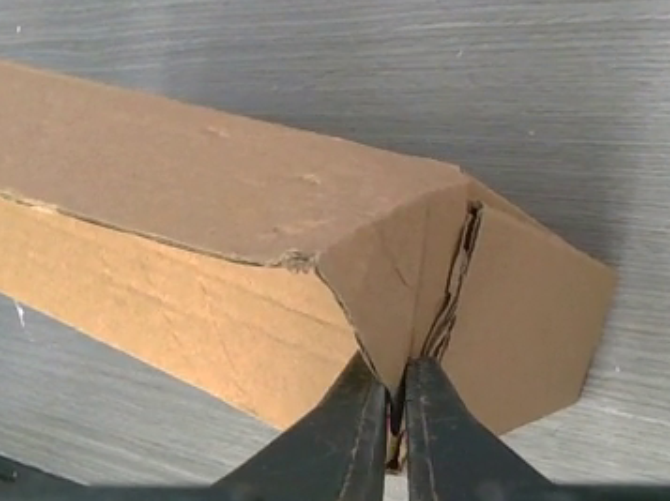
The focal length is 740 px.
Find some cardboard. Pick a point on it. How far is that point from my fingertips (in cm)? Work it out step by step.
Where the fingertips would meet: pixel (394, 369), depth ~ 14.9 cm
Cardboard: pixel (237, 252), depth ~ 12.1 cm
Forward = object depth - fingertip depth = 12.1 - 14.9 = -2.8 cm
Right of the fingertips ~ -2.5 cm
Down from the fingertips ~ -2.3 cm
Straight-line distance = sqrt(forward**2 + right**2 + down**2) = sqrt((-2.8)**2 + (-2.5)**2 + (-2.3)**2) = 4.4 cm
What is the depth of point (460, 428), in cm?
10.2
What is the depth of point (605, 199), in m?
0.32
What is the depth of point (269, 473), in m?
0.09
